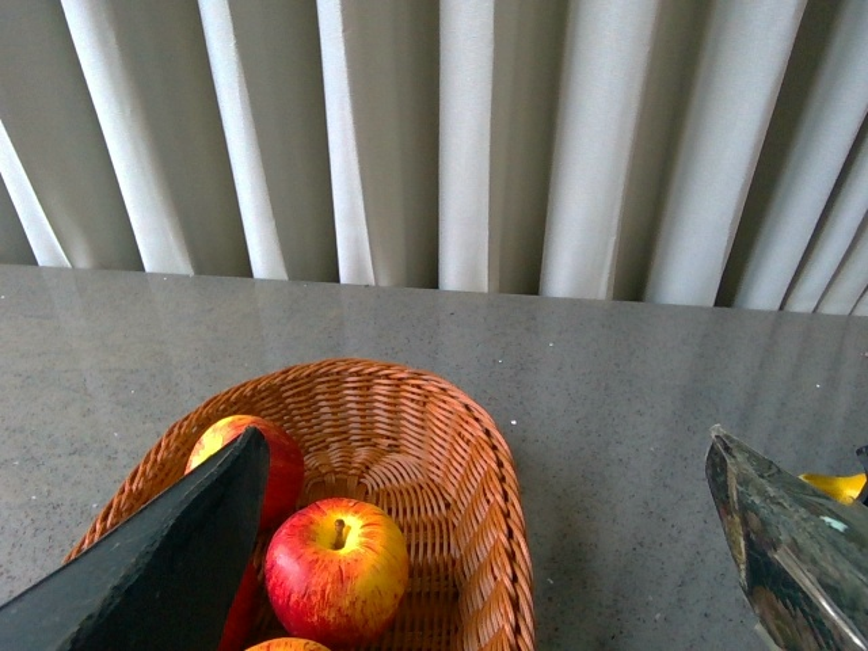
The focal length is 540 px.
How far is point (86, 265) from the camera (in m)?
0.733
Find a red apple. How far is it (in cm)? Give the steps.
Location: (335, 559)
Edges: (265, 573), (407, 573)
Span in the image = 407 − 265 = 142 px
Actual span ≈ 7.0 cm
Depth = focal length × actual span ÷ span in the image = 540 × 7.0 ÷ 142 = 26.6 cm
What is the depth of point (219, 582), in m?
0.082
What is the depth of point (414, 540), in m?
0.346
